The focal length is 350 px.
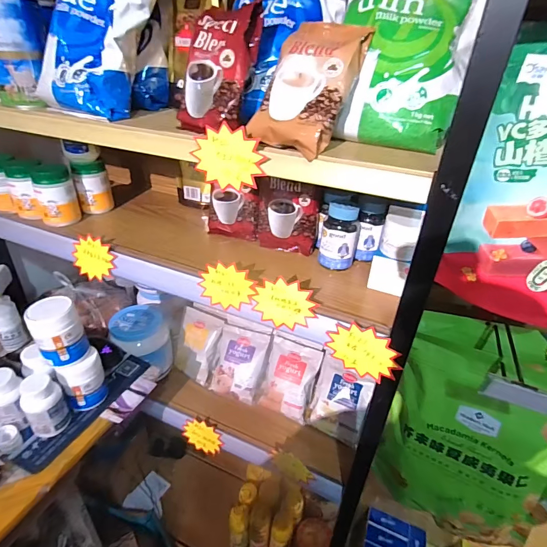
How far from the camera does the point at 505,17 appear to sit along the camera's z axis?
0.938 ft

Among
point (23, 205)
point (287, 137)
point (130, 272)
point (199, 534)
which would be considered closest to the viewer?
point (287, 137)

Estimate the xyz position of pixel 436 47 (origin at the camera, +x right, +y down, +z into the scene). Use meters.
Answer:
(0.186, -0.258, 0.403)

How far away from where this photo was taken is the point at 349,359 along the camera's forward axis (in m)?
0.511

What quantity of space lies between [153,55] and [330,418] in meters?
0.791

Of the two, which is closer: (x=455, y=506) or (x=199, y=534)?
(x=455, y=506)

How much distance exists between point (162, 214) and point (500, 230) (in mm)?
645

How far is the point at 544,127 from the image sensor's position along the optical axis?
0.459m

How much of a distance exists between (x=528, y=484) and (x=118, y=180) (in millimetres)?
1044

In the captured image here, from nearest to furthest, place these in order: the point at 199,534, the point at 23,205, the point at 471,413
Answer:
1. the point at 471,413
2. the point at 23,205
3. the point at 199,534

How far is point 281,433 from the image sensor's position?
2.508ft

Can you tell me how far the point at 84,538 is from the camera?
1020mm

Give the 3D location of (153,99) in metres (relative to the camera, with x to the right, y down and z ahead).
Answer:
(-0.211, -0.308, 0.625)

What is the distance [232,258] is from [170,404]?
0.411m

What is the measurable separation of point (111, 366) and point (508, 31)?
0.770 m

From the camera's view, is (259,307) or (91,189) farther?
(91,189)

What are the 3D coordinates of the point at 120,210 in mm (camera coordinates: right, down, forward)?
(-344, -143, 798)

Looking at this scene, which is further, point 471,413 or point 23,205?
point 23,205

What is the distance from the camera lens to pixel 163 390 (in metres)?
0.868

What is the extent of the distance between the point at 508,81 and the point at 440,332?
40.1 cm

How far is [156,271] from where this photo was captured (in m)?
0.630

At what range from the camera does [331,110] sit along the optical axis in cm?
40.6

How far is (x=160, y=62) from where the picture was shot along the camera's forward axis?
0.611m
